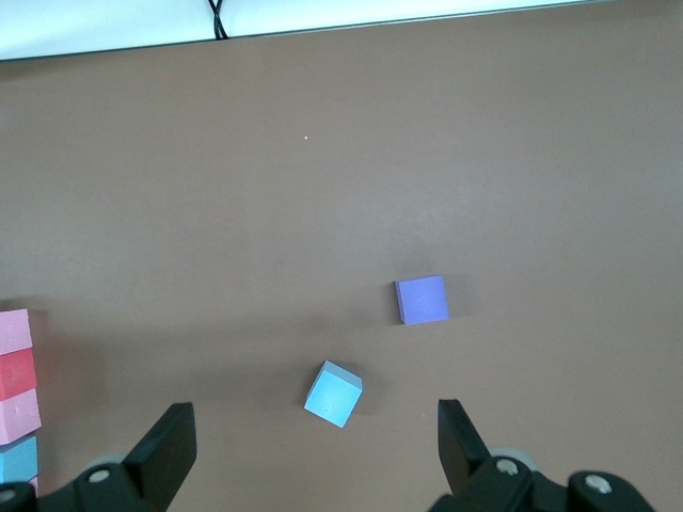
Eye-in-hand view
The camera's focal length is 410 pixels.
Q: what depth is the stray light blue cube at (335,392) at
[A] 40 in
[B] 22 in
A: [B] 22 in
Q: What is the depth value of the pink block at (15,331)?
[A] 24 in
[B] 38 in
[C] 95 in
[D] 60 in
A: [A] 24 in
